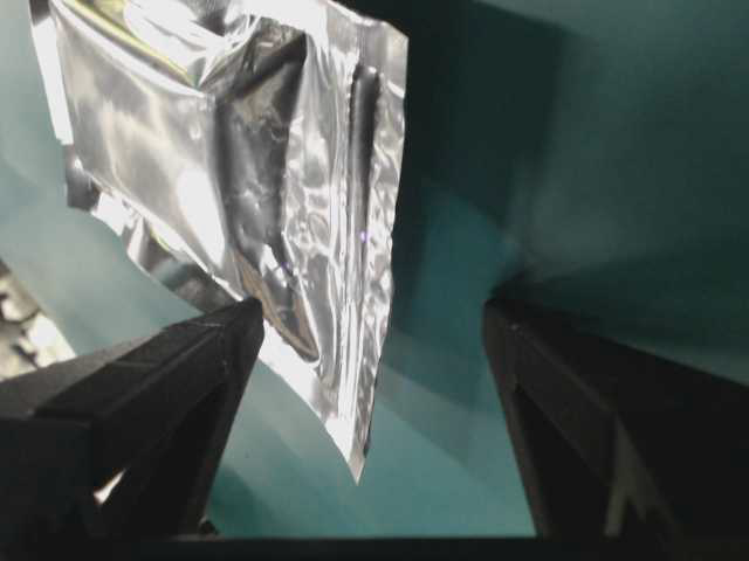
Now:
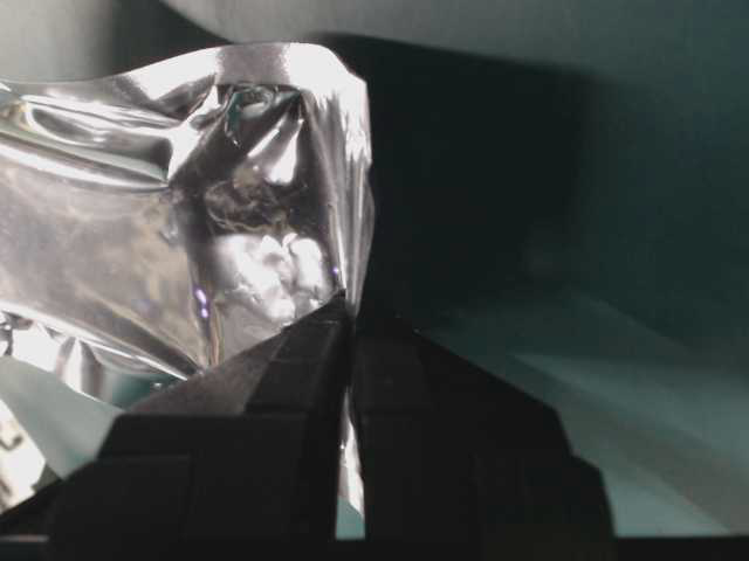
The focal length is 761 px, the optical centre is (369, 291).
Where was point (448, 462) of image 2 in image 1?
on the gripper
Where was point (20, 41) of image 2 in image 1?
out of view
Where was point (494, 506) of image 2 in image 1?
on the gripper
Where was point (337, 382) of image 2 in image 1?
on the gripper
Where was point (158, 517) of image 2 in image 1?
on the gripper
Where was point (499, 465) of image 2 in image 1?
on the gripper
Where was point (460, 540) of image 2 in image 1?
on the gripper
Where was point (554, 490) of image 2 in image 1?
on the gripper
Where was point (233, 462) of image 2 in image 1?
on the gripper
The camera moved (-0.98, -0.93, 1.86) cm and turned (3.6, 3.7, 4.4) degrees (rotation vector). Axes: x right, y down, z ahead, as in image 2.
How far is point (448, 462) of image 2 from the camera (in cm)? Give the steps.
Match in image 1: it moves with the camera, so can't triangulate
Depth by eye ≈ 7.9 cm
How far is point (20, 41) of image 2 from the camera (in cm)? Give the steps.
Match in image 1: out of view, so can't triangulate
Depth by eye ≈ 22.5 cm
